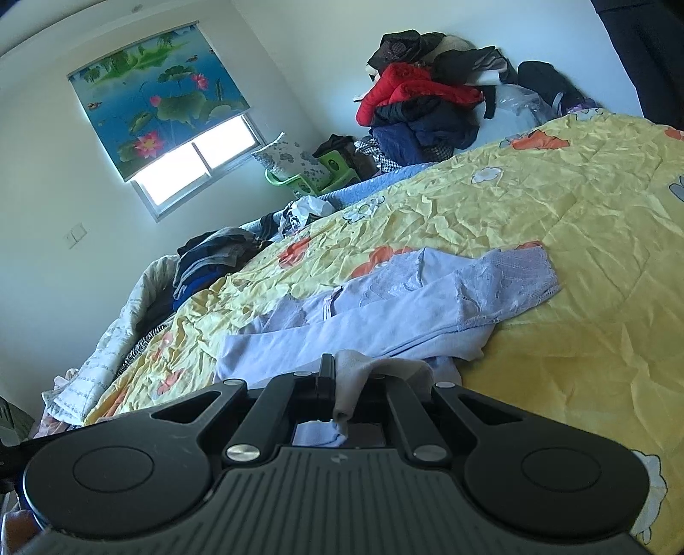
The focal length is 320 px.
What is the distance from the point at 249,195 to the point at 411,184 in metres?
1.980

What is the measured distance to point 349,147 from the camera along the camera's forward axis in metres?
2.515

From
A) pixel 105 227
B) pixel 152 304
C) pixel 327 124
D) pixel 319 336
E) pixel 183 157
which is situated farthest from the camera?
pixel 327 124

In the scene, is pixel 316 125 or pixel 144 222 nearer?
pixel 144 222

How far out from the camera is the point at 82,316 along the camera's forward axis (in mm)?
1629

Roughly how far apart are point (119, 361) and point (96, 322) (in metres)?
1.201

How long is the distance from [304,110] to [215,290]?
251.0 centimetres

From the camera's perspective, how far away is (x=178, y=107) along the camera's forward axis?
1.970m

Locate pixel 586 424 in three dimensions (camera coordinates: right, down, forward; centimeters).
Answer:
(14.9, 8.4, 13.2)

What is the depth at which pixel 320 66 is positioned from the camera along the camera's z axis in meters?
2.205

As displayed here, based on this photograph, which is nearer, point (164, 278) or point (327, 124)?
point (164, 278)

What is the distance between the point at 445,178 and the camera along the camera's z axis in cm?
57.3

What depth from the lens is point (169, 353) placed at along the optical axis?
0.606 metres

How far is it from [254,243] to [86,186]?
1701 millimetres

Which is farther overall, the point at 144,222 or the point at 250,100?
the point at 250,100

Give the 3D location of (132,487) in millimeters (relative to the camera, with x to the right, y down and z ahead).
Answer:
(-36, 36, 39)

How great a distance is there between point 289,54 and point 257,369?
2.912 metres

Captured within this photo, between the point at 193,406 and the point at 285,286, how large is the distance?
1.628 ft

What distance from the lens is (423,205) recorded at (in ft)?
1.776

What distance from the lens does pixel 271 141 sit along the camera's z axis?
98.13 inches

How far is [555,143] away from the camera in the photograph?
44.8 centimetres

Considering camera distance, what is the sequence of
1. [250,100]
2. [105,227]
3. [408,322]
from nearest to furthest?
[408,322] → [105,227] → [250,100]

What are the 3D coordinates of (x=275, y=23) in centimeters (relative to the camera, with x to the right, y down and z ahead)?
(-55.9, -233.3, 208.0)
